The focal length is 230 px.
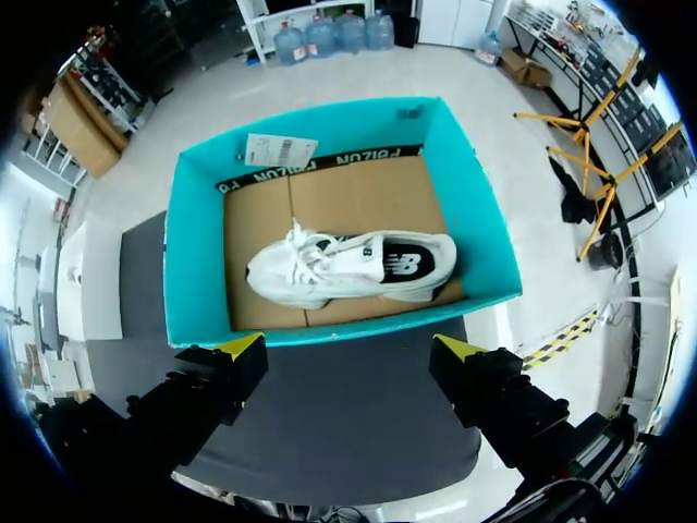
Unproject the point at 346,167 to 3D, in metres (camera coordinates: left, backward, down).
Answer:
(0.006, -0.397, -0.162)

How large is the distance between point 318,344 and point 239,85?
2.489m

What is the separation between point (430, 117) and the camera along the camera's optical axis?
291 mm

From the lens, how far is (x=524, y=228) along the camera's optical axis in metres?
1.138

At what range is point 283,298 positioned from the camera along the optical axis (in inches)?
12.01

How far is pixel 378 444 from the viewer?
293 mm

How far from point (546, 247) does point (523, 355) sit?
699 millimetres

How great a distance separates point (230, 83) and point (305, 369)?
105.64 inches

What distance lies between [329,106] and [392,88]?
1.678 m

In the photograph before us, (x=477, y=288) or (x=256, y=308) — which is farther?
(x=256, y=308)

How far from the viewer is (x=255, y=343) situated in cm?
9.7

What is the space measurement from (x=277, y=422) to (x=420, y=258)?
36.1 centimetres

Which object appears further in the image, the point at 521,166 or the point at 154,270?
the point at 521,166

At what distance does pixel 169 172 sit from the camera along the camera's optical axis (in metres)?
1.440

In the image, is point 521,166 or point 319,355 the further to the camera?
point 521,166

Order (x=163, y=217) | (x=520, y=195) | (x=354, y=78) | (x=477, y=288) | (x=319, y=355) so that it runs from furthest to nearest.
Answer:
(x=354, y=78) > (x=520, y=195) > (x=163, y=217) > (x=319, y=355) > (x=477, y=288)

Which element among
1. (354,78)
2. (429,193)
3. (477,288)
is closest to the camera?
(477,288)

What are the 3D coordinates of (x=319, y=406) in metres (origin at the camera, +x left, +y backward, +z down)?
(0.050, -0.315, 0.243)

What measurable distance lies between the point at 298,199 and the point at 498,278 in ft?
1.093

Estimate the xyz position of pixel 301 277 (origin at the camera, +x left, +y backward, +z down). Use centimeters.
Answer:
(5.9, -27.3, 2.4)

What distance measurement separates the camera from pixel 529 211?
115.9 cm

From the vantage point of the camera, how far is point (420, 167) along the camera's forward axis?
38.6 centimetres

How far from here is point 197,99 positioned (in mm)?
1671
